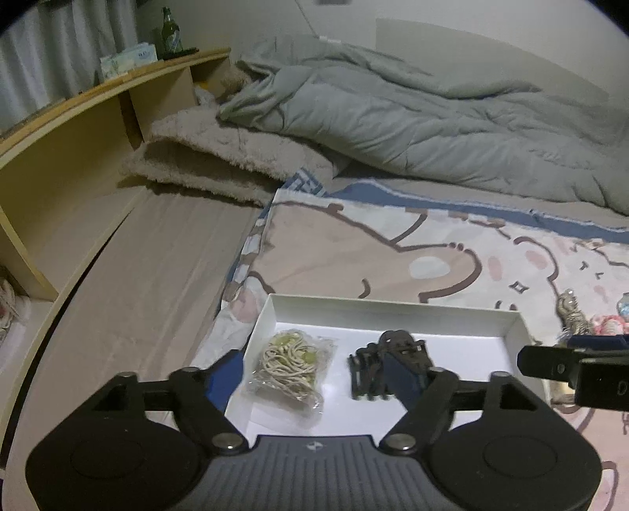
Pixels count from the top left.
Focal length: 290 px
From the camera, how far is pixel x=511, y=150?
approximately 55.9cm

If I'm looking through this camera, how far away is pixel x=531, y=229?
approximately 45.0cm

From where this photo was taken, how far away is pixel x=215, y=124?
approximately 51.1cm

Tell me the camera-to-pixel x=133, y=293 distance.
approximately 41.0cm

